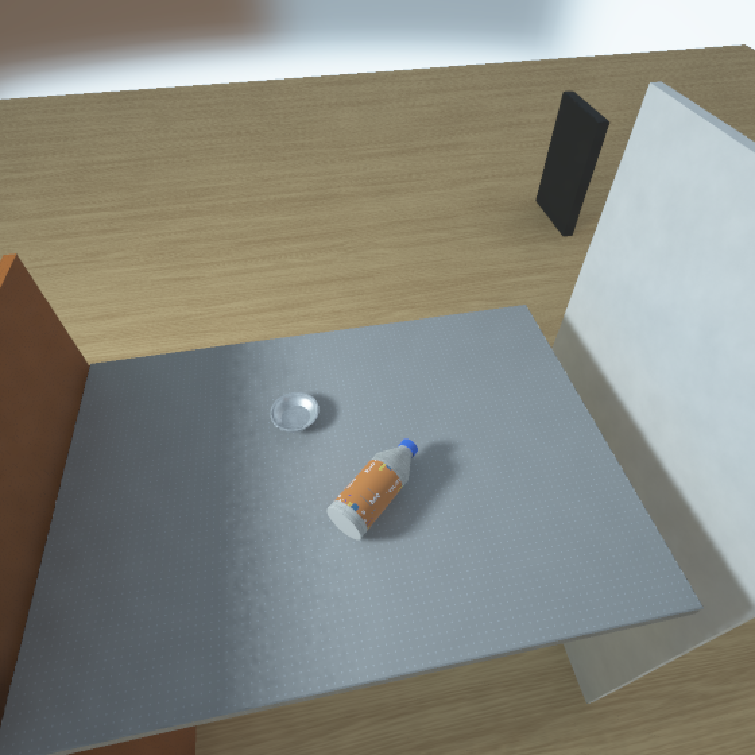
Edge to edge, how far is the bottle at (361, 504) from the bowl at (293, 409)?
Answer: 13.1 cm.
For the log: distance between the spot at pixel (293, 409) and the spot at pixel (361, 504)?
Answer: 25.7 cm.
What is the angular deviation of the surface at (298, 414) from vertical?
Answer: 90 degrees.
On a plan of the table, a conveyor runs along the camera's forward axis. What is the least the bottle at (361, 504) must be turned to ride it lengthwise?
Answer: 38 degrees.
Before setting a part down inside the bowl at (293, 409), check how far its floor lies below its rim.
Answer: 1.7 cm.
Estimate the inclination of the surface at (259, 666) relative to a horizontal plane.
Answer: 0 degrees.
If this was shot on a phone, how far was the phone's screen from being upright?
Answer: 49 degrees.
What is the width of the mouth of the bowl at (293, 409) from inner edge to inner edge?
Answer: 7.8 cm.
